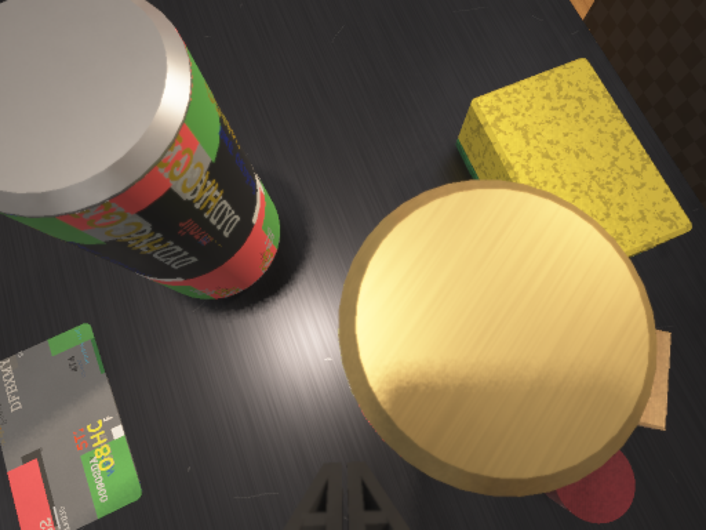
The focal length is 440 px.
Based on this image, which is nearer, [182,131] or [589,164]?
[182,131]

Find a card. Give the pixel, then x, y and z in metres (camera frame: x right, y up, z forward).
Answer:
[64,435], at (-0.133, -0.079, 0.203)

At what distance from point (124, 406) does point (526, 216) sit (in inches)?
7.78

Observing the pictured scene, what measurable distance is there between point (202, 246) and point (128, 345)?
0.096m

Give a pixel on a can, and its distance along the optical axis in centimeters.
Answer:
(497,337), 8.8 centimeters

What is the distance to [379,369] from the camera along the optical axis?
8.7 centimetres

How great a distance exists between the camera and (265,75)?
247 millimetres

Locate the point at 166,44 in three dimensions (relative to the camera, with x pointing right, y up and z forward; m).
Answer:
(-0.046, 0.054, 0.108)

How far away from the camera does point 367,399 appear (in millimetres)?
88

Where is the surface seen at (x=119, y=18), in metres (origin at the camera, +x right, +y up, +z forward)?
(-0.059, 0.062, 0.110)

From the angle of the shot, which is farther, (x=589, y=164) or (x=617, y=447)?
(x=589, y=164)

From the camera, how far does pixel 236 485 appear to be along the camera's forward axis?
0.642ft

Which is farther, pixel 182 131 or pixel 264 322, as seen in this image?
pixel 264 322

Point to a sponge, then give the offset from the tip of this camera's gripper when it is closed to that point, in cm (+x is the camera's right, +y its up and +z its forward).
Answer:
(572, 153), offset (9.5, 8.2, 11.5)

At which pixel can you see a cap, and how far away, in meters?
(600, 492), 0.171 meters

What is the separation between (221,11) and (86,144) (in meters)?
0.199

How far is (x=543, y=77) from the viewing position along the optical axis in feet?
0.644

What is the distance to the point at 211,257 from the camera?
0.161m

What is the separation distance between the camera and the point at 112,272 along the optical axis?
22.2 centimetres

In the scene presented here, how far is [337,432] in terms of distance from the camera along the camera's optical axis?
0.654 ft

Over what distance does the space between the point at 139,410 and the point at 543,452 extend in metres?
0.185
